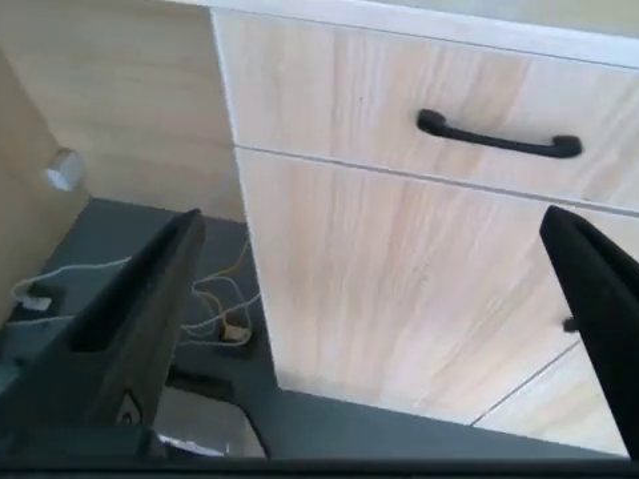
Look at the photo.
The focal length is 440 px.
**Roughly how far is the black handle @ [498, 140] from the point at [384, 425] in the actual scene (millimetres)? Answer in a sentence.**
distance from the black handle @ [498, 140] to the point at [384, 425] is roughly 847mm

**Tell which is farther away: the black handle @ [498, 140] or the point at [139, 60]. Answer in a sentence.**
Of the pair the black handle @ [498, 140] and the point at [139, 60], the one farther out is the point at [139, 60].

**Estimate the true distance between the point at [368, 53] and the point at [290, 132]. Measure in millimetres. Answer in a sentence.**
The distance from the point at [368, 53] to the point at [290, 132] is 108mm.

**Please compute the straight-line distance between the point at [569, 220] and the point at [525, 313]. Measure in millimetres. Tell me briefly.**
The point at [569, 220] and the point at [525, 313] are 537mm apart.

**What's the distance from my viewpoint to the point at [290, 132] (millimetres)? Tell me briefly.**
The point at [290, 132] is at a depth of 391mm.

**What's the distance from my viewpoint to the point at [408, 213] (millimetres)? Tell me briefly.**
The camera is separated from the point at [408, 213] by 458mm.

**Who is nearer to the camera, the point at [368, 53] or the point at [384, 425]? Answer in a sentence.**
The point at [368, 53] and the point at [384, 425] differ in depth, and the closer of them is the point at [368, 53].

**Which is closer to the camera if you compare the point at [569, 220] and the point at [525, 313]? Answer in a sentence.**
Checking the point at [569, 220] against the point at [525, 313], the one with less depth is the point at [569, 220].

